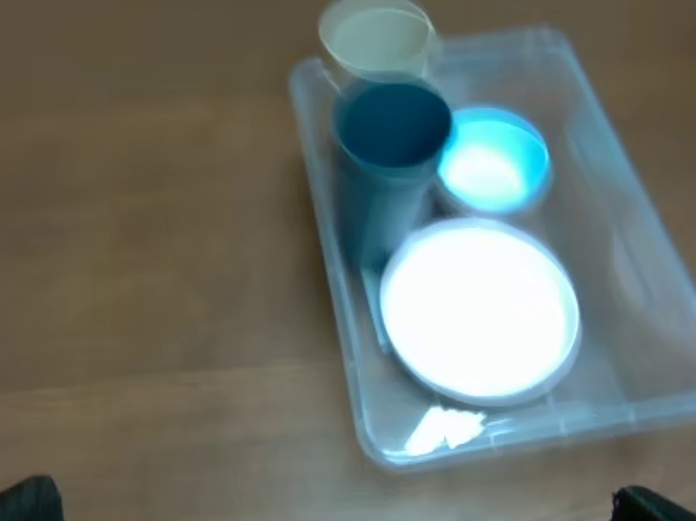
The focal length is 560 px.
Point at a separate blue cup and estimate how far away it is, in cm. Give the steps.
Pixel: (391, 115)
Endpoints: (335, 176), (432, 176)
Span in the image = 432 - 335 = 97 px
True span ≈ 7.5 cm
Distance = focal length · true span / span in the image = 560 · 7.5 / 97 = 43.3 cm
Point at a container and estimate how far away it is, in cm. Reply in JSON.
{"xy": [650, 377], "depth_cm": 49.9}
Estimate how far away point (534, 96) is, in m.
0.586
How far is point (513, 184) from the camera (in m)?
0.588
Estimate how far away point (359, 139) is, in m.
0.476
